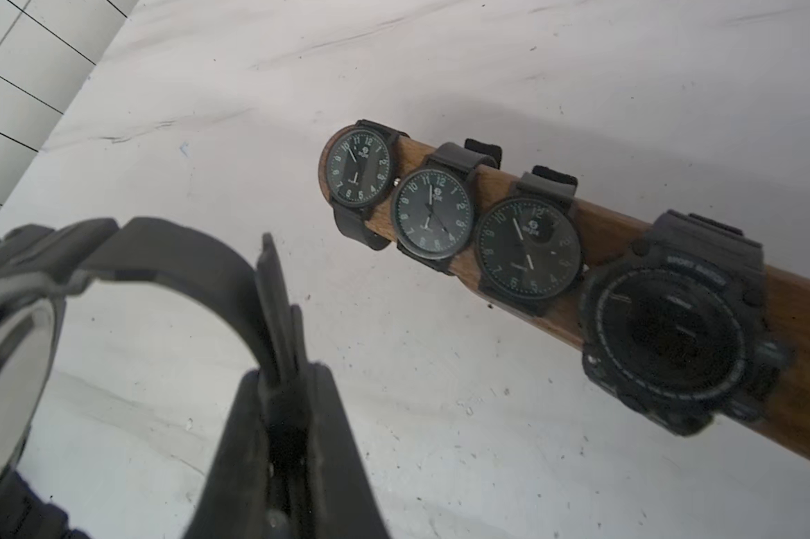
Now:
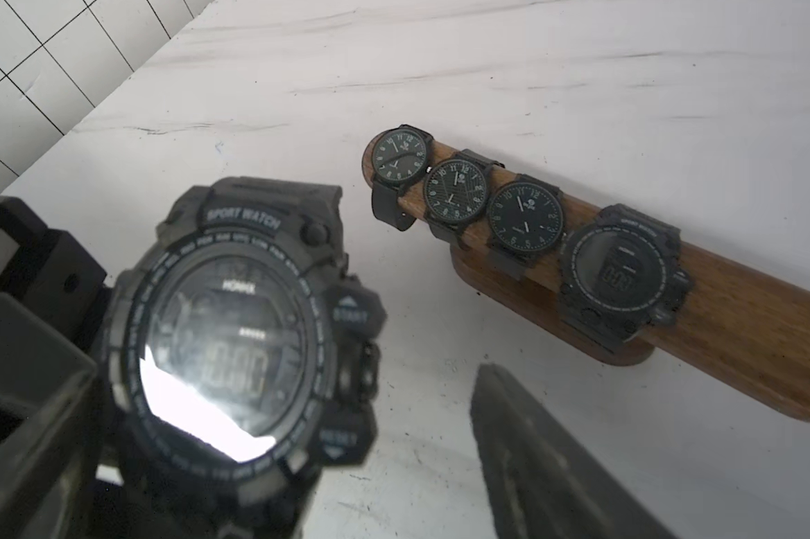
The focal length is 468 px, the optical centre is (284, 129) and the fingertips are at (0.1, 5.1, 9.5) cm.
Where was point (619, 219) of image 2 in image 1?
[664, 258]
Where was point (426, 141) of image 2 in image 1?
[389, 143]
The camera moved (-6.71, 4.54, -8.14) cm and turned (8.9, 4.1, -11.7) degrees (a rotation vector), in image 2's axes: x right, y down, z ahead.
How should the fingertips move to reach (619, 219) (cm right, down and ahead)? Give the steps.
Same point in image 1: (664, 258)
Lens distortion: small
Corrected for the turn = (664, 258) rotated by (-8.9, -4.1, 11.7) degrees = (594, 405)
Parallax in y = 405 − 219 = 186 px
Pixels from centre = 405 − 129 = 276 px
Depth = (focal length × move down − pixels from centre × move ahead) / parallax = (468 × 4.54 − 276 × (-8.14)) / 186 = (2124.72 − (-2246.64)) / 186 = 4371.36 / 186 = 23.5 cm
Right of the camera ≈ 16.9 cm
Down from the camera ≈ 4.3 cm
From the fingertips = (right, down, depth) − fingertips = (16.9, 4.3, 23.5) − (0.1, 5.1, 9.5) = (16.8, -0.8, 14.0) cm
Between the fingers? no
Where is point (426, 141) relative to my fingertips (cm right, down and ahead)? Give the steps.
Same point in image 1: (389, 143)
Lens distortion: small
Corrected for the turn = (389, 143) rotated by (-8.9, -4.1, 11.7) degrees = (344, 233)
Parallax in y = 233 − 141 = 92 px
Pixels from centre = 233 − 129 = 104 px
Depth = (focal length × move down − pixels from centre × move ahead) / parallax = (468 × 4.54 − 104 × (-8.14)) / 92 = (2124.72 − (-846.56)) / 92 = 2971.28 / 92 = 32.3 cm
Right of the camera = (x − centre x) × depth / focal length = (426 − 284) × 32.3 / 468 = 9.8 cm
Down from the camera = (y − centre y) × depth / focal length = (141 − 129) × 32.3 / 468 = 0.8 cm
From the fingertips = (right, down, depth) − fingertips = (9.8, 0.8, 32.3) − (0.1, 5.1, 9.5) = (9.7, -4.3, 22.8) cm
Between the fingers? no
